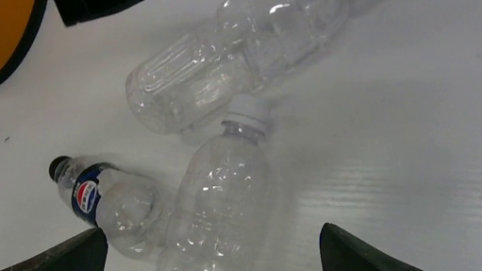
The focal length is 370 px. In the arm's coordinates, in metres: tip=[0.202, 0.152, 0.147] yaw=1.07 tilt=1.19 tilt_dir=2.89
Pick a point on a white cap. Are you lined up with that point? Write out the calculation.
White cap: pixel (247, 110)
Going straight down, the gripper lands at: (317, 251)
Offset right in the image ≈ -0.026 m
Offset up in the image ≈ 0.093 m
Image right, in the arm's axes = (cos(yaw), sin(yaw)) = (cos(1.07), sin(1.07)) = (0.480, 0.877)
Image up, in the arm's axes = (-sin(yaw), cos(yaw)) = (-0.877, 0.480)
Move = offset right × image right + offset up × image up = -0.026 × (0.480, 0.877) + 0.093 × (-0.877, 0.480) = (-0.094, 0.022) m
New position = tip + move = (0.202, 0.152) + (-0.094, 0.022) = (0.108, 0.174) m
Length of the move = √((-0.094)² + 0.022²) = 0.097 m
Lined up (within 0.02 m)? 0.097 ≥ 0.02, so no
